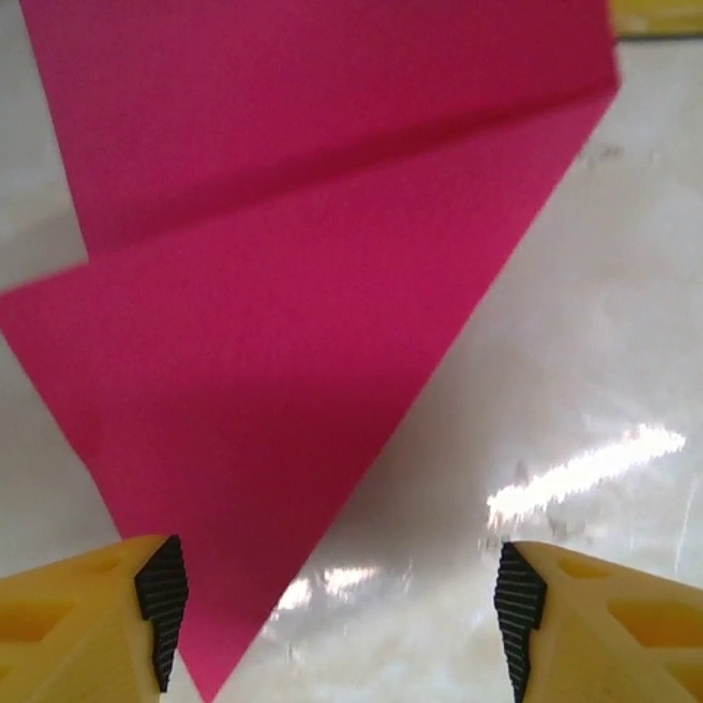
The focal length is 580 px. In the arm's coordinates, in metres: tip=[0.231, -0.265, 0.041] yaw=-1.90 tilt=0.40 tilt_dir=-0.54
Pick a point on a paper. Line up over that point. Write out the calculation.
Paper: at (306, 179)
Where the gripper would land: (330, 511)
Offset right in the picture ≈ -0.005 m
Offset up in the picture ≈ 0.068 m
Picture right, in the arm's axes = (cos(yaw), sin(yaw)) = (cos(-1.90), sin(-1.90)) = (-0.323, -0.946)
Picture up, in the arm's axes = (-sin(yaw), cos(yaw)) = (0.946, -0.323)
Move = offset right × picture right + offset up × picture up = -0.005 × (-0.323, -0.946) + 0.068 × (0.946, -0.323) = (0.066, -0.017) m
New position = tip + move = (0.231, -0.265) + (0.066, -0.017) = (0.297, -0.282) m
Distance to move = √(0.066² + (-0.017)²) = 0.068 m
Lined up before moving (within 0.02 m)? 0.068 ≥ 0.02, so no
